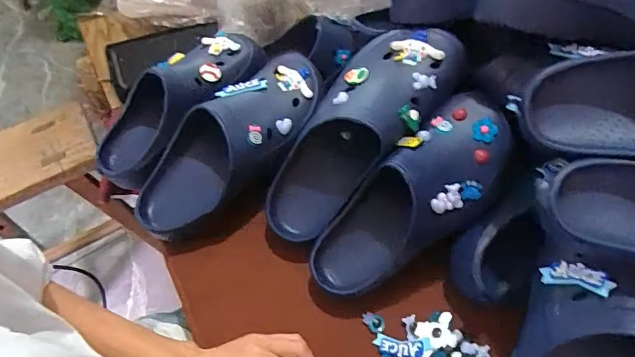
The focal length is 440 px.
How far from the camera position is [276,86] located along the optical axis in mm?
564

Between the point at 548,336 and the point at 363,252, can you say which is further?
the point at 363,252

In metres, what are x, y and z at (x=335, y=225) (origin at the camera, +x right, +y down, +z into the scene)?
(0.021, 0.054, 0.499)

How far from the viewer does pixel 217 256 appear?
54.5 cm

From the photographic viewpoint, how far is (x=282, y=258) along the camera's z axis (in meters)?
0.540

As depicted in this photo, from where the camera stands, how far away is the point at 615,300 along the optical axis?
352 millimetres

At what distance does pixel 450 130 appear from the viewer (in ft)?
1.549

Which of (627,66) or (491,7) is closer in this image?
(491,7)

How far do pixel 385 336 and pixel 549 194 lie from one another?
0.765ft

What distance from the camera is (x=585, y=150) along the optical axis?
1.207ft

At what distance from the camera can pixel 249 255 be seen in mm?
545

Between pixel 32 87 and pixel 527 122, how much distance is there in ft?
6.693

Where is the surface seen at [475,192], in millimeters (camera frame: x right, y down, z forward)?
(164, 14, 453)

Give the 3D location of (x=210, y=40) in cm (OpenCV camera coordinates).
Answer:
(-15.2, -19.6, 62.1)

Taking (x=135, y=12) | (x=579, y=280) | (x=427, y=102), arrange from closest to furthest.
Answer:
(x=579, y=280), (x=427, y=102), (x=135, y=12)

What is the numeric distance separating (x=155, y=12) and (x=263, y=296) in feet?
1.710

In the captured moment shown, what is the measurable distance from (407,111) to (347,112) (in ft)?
0.211

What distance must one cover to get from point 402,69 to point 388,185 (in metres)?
0.135

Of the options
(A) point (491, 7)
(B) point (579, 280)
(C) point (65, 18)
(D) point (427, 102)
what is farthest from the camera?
(C) point (65, 18)

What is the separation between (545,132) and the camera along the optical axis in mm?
388

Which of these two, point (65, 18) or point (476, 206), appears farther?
point (65, 18)

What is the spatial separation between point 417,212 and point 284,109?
0.217 meters

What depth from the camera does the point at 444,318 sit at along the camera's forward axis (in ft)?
1.576
